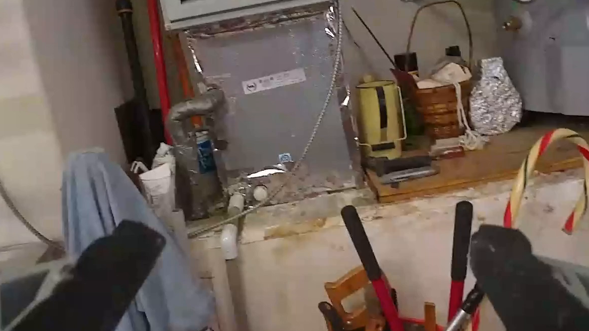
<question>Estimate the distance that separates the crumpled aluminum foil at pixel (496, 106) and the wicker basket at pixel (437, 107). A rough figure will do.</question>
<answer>about 19 cm</answer>
